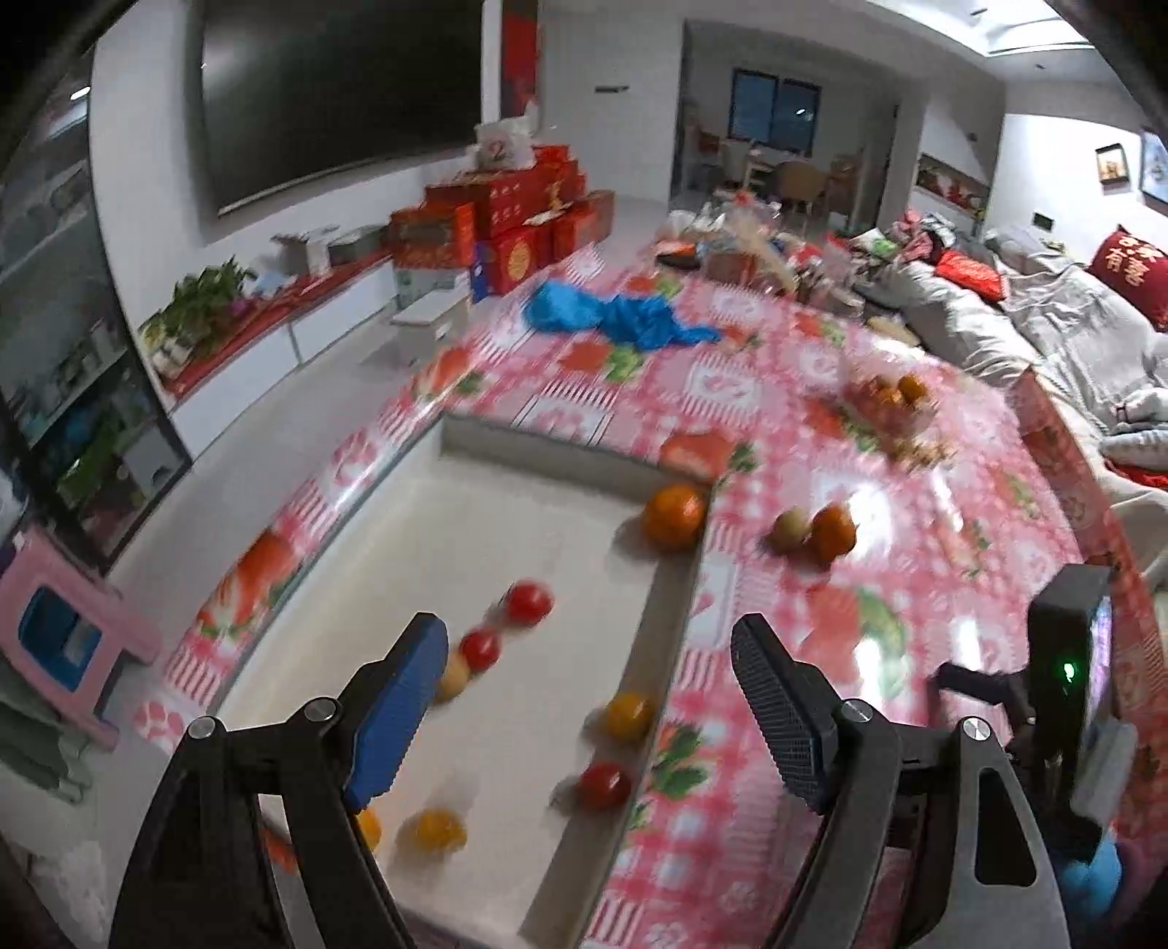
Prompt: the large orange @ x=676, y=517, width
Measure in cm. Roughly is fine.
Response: Approximately 4 cm

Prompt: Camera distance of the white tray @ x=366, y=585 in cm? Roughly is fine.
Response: Approximately 26 cm

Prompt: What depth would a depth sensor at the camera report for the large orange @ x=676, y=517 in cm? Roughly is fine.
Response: Approximately 27 cm

